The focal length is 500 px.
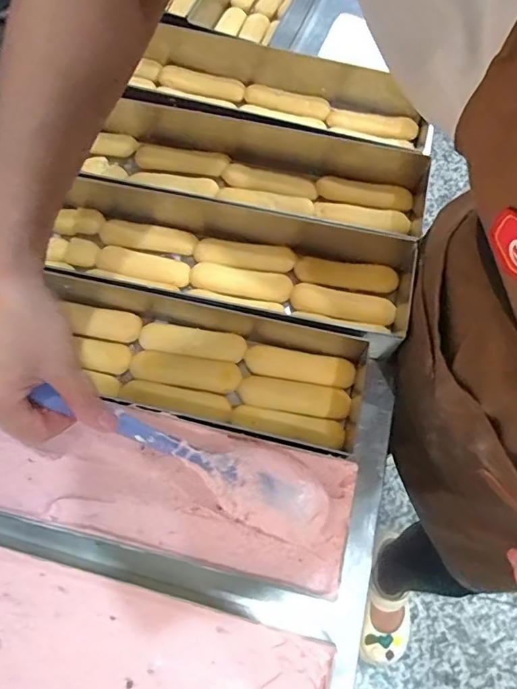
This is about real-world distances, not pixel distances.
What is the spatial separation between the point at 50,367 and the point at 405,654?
44.40 inches

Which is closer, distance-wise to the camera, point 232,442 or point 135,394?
point 232,442

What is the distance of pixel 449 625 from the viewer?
1.12m

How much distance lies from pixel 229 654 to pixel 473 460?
0.787 feet

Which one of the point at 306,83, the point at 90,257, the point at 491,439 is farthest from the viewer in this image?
the point at 306,83

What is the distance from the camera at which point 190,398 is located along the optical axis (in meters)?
0.46

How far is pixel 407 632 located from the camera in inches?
43.39

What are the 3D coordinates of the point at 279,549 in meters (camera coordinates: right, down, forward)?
(0.015, 0.152, 0.368)

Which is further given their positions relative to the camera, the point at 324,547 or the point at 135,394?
the point at 135,394

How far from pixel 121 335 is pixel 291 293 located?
17.1 centimetres

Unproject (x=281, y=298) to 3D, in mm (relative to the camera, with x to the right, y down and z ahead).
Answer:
(23, -45, 494)

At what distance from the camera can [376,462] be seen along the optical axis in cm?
44.9

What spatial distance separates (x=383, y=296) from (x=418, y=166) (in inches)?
6.03

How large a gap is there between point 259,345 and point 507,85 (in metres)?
0.31

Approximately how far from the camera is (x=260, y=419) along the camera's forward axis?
17.59 inches

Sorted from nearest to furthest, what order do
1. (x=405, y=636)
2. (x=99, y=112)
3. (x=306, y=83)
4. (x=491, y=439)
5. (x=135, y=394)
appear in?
(x=99, y=112) < (x=491, y=439) < (x=135, y=394) < (x=306, y=83) < (x=405, y=636)

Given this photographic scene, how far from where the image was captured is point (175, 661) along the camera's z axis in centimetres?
34.5

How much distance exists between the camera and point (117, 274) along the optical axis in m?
0.50

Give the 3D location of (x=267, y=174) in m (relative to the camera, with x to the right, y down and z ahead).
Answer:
(0.010, -0.186, 0.542)

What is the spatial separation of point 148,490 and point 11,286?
0.612 ft

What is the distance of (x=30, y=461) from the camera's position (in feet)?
1.28

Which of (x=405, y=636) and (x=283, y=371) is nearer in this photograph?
(x=283, y=371)

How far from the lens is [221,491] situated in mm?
351
